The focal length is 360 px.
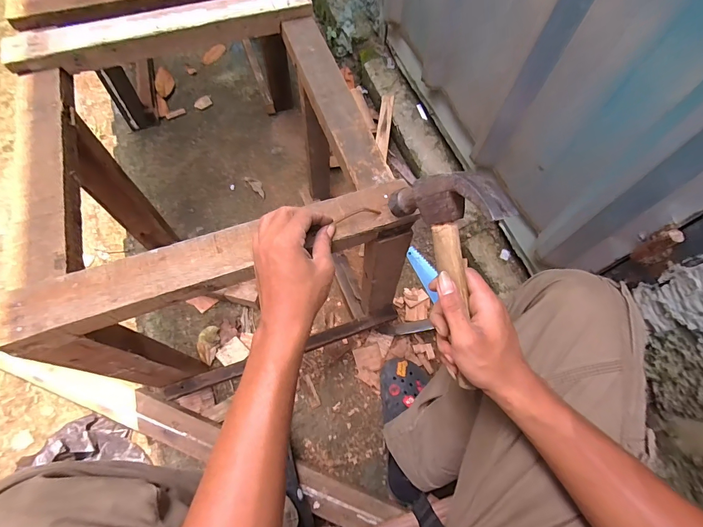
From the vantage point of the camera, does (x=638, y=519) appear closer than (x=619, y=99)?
Yes

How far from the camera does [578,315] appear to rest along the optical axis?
37.2 centimetres

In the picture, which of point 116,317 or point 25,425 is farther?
point 25,425

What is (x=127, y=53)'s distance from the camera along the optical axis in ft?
3.679

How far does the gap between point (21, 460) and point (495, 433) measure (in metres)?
0.841

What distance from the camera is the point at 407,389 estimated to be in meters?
0.701

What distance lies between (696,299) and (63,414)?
109.2 cm

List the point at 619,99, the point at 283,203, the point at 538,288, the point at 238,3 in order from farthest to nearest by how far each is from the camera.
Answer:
1. the point at 283,203
2. the point at 238,3
3. the point at 619,99
4. the point at 538,288

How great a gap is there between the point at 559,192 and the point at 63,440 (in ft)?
3.105

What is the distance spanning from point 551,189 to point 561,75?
0.621 ft

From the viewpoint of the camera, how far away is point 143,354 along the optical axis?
1.688 ft

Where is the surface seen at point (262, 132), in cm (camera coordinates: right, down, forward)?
(-25.3, -37.3, 102.7)

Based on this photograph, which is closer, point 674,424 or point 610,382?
point 610,382

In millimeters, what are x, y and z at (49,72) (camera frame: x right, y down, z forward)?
(-447, -283, 534)

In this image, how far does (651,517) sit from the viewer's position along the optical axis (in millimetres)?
284

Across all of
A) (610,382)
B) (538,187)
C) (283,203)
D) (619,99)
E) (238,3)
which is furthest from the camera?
(283,203)

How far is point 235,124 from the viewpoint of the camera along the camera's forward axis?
104.0 centimetres

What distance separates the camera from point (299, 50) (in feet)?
1.869

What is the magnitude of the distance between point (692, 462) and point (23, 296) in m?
0.965

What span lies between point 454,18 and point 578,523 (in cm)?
83.1

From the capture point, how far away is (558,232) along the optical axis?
65.9 centimetres

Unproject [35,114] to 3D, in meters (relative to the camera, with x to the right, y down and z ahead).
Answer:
(-0.442, -0.208, 0.505)

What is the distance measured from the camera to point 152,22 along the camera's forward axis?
0.552 meters
